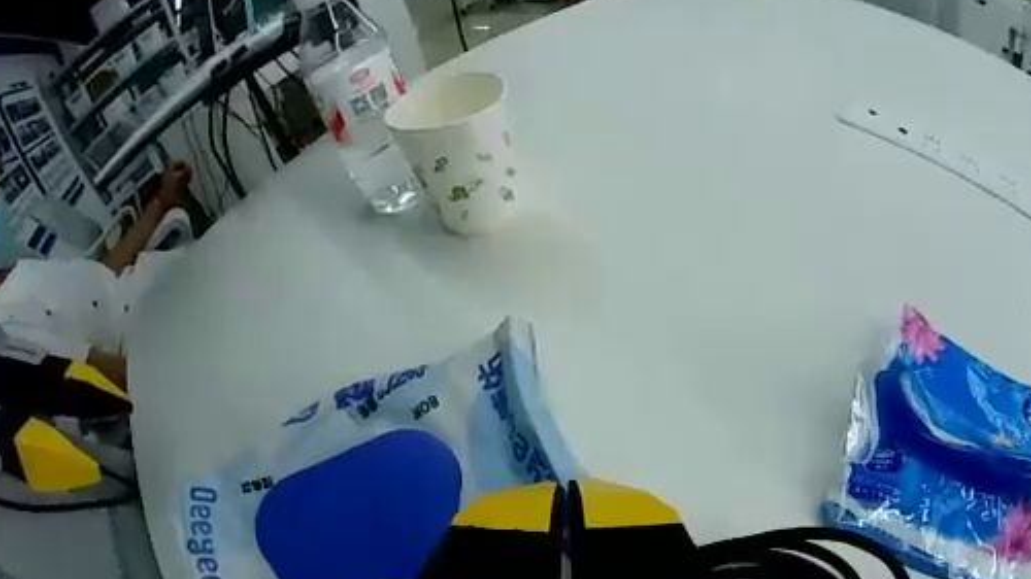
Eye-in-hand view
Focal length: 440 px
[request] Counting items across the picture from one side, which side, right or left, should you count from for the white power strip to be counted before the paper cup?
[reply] right
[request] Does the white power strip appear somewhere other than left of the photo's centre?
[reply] yes
